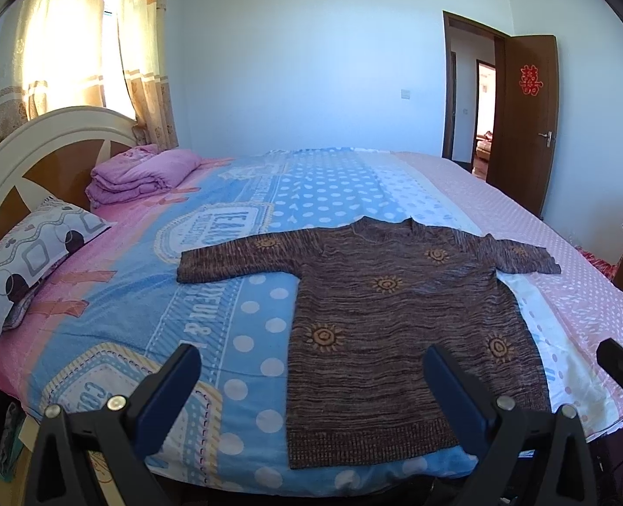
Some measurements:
depth of the bed @ column 247, row 321 relative to the surface at column 389, row 388, how much more
(in centimetres) Round it. Just the number. 10
Compared with the surface at column 118, row 125, is the surface at column 473, row 85 closer to the camera? nope
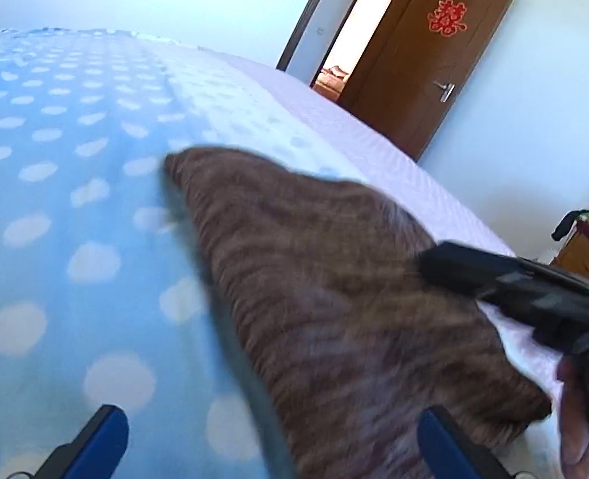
depth of the surface at column 523, row 343 relative to the surface at column 279, row 424, how much more
(in centimetres) Round it. Just the number. 18
Compared with the surface at column 69, row 446, is the surface at column 279, row 95 closer to the camera? nope
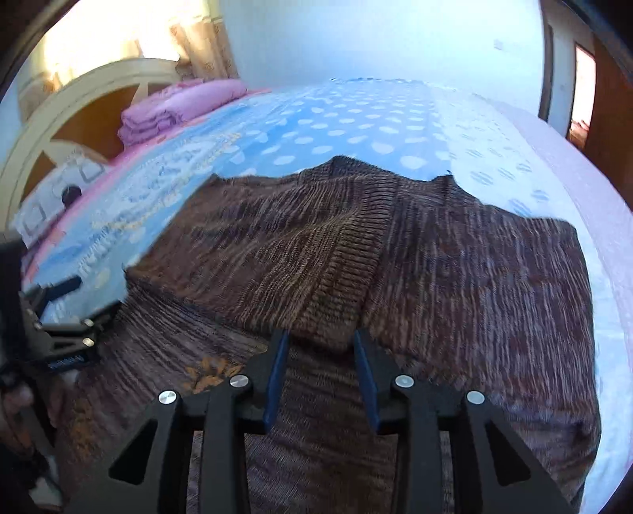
depth of the surface at column 236, row 331 relative to the surface at column 332, row 463, how much more
(in centimetres) Round it. Just the number. 5
